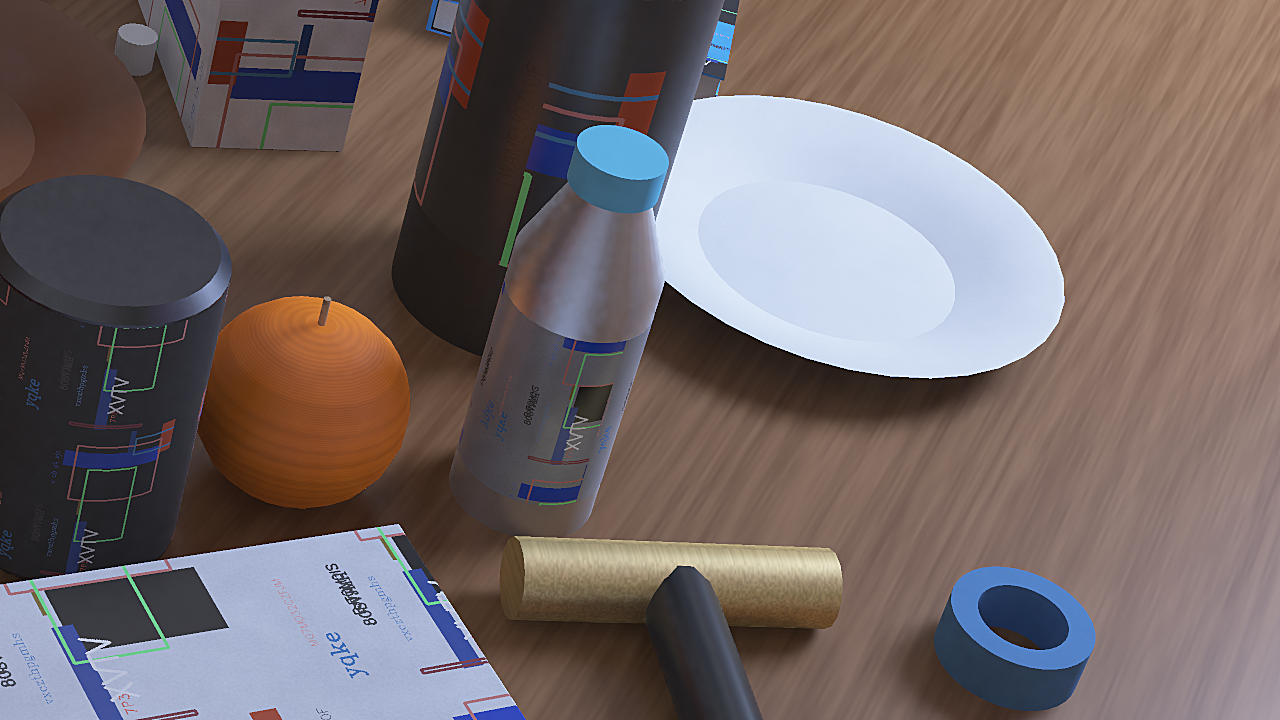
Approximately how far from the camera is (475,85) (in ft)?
3.58

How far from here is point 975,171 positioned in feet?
4.25

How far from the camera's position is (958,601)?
106.6 centimetres

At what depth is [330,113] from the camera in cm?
120.9

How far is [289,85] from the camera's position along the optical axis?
119.5cm

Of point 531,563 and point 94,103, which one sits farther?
point 94,103

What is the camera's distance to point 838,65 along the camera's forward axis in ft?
4.51

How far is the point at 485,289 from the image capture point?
1125 millimetres

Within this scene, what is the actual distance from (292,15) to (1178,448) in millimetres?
370

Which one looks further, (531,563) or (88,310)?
(531,563)

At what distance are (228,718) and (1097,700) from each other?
1.086 feet

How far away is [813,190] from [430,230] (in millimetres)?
210

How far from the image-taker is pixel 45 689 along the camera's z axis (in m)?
0.87

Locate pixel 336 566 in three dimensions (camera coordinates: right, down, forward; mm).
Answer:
(-90, 61, 942)

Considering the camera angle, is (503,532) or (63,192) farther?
(503,532)

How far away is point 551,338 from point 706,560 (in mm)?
90

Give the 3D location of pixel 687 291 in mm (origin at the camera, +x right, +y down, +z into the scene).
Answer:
(17, -25, 1174)
